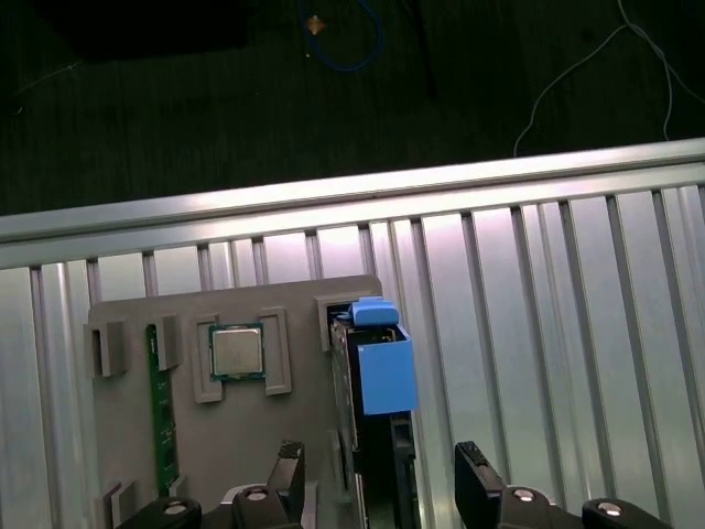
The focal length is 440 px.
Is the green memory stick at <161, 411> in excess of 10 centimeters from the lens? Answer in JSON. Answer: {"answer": true}
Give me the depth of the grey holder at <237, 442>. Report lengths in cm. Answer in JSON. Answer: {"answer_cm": 29.9}
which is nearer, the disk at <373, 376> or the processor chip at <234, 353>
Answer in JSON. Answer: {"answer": "disk"}
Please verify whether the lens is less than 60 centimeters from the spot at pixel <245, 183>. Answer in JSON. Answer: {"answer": false}
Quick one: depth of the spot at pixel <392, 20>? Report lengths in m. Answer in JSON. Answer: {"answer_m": 1.188}
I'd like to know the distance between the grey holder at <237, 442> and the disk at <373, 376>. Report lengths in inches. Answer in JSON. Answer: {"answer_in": 7.2}
